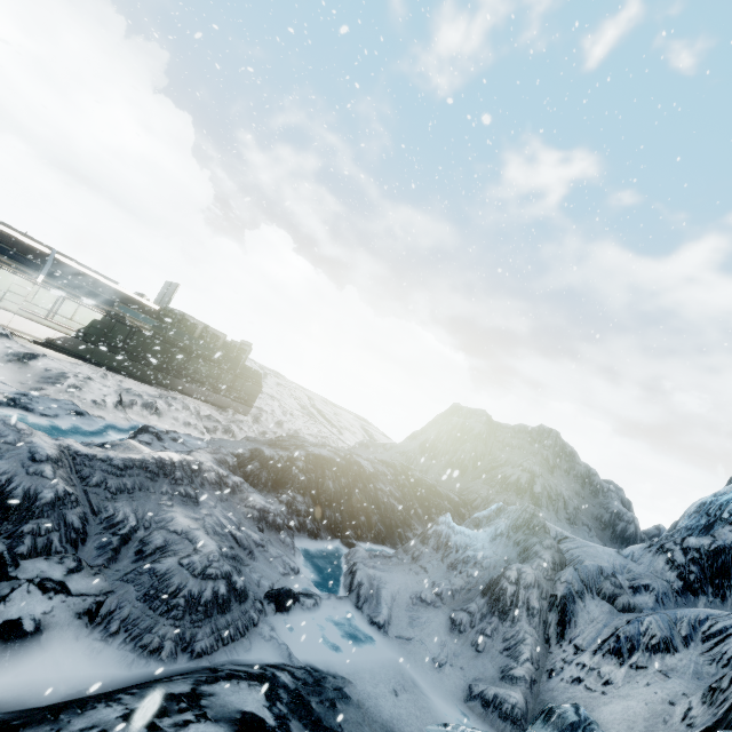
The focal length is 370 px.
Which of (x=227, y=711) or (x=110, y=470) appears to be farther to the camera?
(x=110, y=470)

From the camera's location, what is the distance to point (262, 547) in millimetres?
10422

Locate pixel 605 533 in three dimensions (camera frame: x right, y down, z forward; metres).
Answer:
(19.41, 13.57, 29.64)

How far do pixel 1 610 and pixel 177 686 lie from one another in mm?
2827

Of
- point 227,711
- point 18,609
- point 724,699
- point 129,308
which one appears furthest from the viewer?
point 129,308

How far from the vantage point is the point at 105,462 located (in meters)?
8.59

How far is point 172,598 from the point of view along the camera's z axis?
259 inches

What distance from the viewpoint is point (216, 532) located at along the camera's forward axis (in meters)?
9.37

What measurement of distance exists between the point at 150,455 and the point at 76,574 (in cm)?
368

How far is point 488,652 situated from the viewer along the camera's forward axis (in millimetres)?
9461

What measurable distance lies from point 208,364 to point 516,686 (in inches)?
911

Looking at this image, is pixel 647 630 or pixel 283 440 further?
pixel 283 440

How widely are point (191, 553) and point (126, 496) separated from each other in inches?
82.3

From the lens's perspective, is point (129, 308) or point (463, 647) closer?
point (463, 647)

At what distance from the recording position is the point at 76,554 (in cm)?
667

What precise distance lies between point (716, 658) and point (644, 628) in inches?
48.5

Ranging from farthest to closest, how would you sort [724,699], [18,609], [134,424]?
[134,424], [724,699], [18,609]

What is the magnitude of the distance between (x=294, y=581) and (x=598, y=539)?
94.5 ft

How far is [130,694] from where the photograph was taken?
4.45 m

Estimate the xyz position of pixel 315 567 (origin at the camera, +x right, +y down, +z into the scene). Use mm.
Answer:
(-1673, 6636, 12031)

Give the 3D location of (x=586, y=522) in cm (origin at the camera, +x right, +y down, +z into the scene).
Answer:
(1748, 1240, 2906)

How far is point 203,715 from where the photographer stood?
165 inches

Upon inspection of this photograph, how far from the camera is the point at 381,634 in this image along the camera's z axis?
9625 mm
